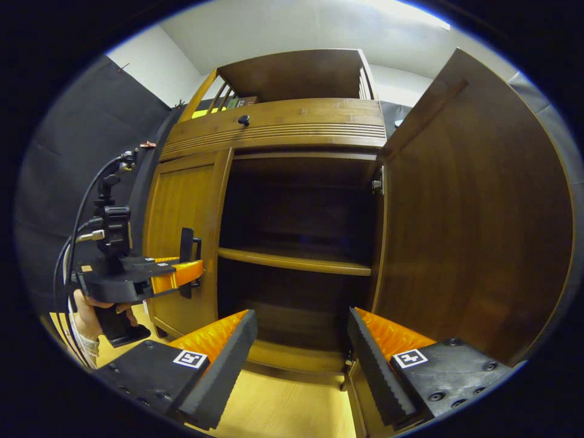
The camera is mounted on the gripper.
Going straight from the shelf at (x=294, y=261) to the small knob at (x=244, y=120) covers 13.3 inches.
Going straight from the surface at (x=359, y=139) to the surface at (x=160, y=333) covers 31.7 inches.
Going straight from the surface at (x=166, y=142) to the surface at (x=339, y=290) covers 29.8 inches.
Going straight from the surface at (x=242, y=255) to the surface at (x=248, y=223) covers 13.2 inches.
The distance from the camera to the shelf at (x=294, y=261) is 12.8 inches.
